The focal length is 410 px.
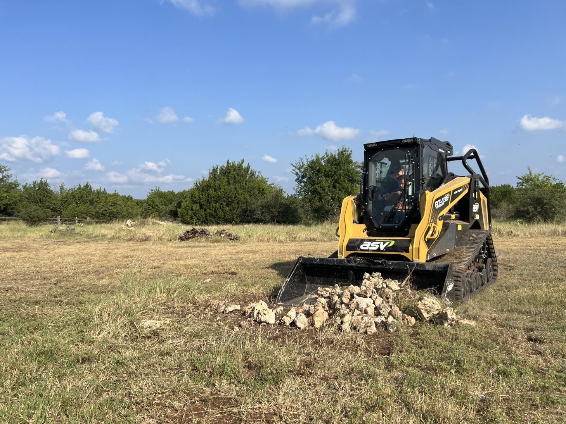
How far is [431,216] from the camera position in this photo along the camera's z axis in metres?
6.20

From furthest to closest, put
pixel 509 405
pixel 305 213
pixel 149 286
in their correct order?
pixel 305 213
pixel 149 286
pixel 509 405

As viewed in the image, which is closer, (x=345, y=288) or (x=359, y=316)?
(x=359, y=316)

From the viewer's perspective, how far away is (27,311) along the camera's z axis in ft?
17.7

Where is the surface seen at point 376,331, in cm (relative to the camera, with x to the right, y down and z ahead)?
(104, 132, 454)

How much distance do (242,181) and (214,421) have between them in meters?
37.3

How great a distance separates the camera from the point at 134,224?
25.0 m

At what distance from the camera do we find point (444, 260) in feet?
21.3

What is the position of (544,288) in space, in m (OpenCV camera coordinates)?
(4.15, 1.22, 6.50)

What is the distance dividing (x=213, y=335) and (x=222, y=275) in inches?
179

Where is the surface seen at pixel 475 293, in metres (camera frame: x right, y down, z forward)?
(3.05, 1.29, 6.49)

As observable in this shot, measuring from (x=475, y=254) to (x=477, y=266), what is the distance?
0.41 m

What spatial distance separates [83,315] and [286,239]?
13.9 meters

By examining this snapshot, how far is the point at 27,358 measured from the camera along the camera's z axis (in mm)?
3598

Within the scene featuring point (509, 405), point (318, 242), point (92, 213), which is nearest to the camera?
point (509, 405)

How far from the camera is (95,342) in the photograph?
3.98 m

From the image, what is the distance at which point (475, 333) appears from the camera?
4348 millimetres

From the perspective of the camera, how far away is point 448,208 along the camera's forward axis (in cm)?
667

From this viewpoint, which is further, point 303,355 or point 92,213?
point 92,213

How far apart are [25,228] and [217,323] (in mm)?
24557

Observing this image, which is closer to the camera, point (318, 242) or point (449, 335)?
point (449, 335)

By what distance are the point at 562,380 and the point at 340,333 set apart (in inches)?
77.4

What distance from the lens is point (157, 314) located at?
4.91m
